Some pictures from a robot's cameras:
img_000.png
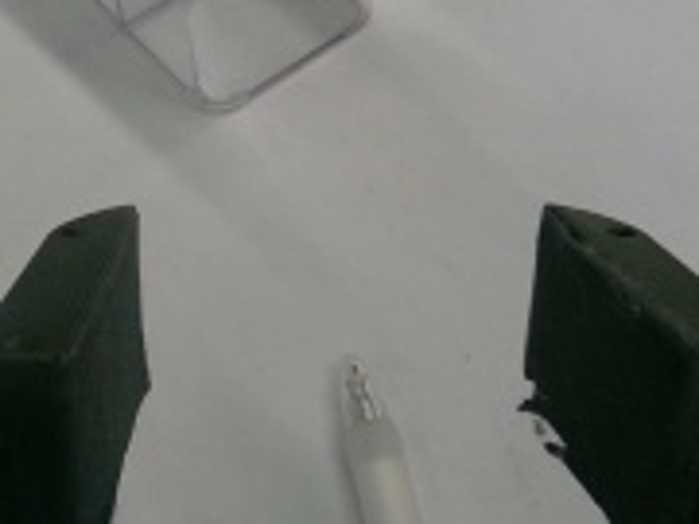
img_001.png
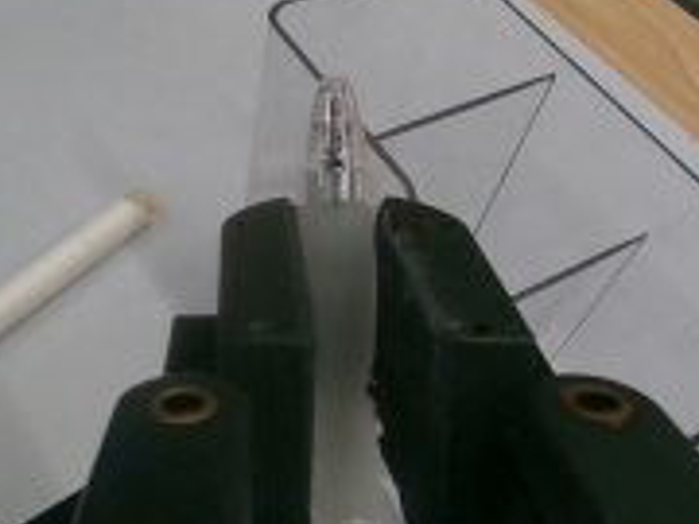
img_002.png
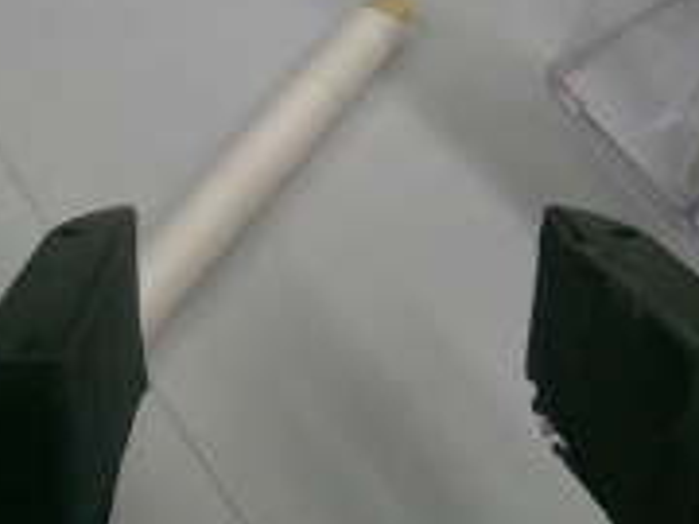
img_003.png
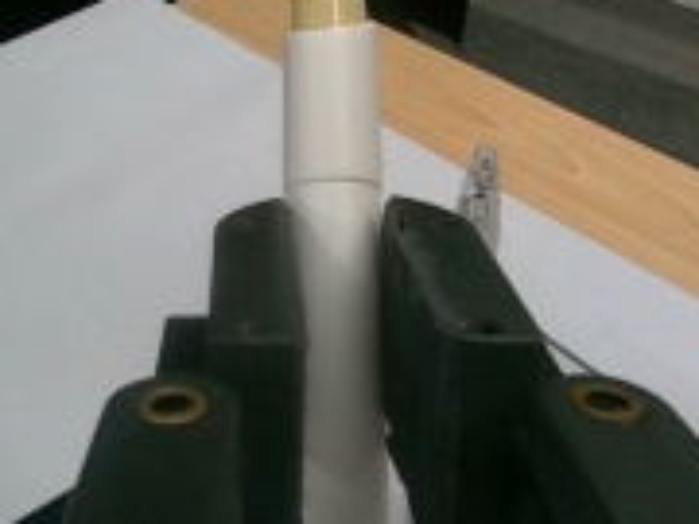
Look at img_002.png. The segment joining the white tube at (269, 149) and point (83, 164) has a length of 4.1 cm.
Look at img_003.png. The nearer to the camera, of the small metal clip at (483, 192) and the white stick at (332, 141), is the white stick.
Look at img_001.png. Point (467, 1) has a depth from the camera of 22.1 cm.
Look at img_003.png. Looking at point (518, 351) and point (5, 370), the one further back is point (5, 370).
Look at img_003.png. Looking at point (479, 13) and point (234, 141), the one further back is point (479, 13).
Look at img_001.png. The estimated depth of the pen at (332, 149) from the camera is 11.8 cm.
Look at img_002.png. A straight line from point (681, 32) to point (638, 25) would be 0.9 cm long.
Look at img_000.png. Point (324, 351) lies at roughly 19.1 cm from the camera.
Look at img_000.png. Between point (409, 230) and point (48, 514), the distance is 14.3 cm.
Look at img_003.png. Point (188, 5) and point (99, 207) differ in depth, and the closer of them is point (99, 207).
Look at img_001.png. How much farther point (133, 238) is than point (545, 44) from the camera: 6.4 cm.
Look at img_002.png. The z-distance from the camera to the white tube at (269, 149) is 16.0 cm.
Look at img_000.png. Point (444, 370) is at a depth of 19.1 cm.
